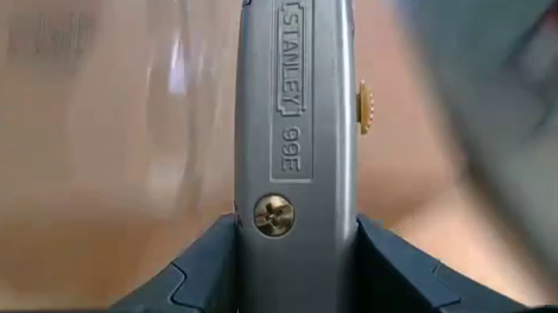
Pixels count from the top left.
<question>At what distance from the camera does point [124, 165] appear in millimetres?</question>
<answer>About 201mm.</answer>
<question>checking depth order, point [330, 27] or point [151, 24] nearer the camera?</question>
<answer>Point [330, 27] sits closer.</answer>
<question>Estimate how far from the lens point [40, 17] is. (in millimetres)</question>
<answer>It's 232mm away.</answer>
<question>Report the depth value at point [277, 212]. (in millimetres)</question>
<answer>It's about 85mm away.</answer>
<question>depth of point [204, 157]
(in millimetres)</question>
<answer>It's roughly 215mm from the lens.</answer>
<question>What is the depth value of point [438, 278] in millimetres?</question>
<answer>Point [438, 278] sits about 69mm away.</answer>
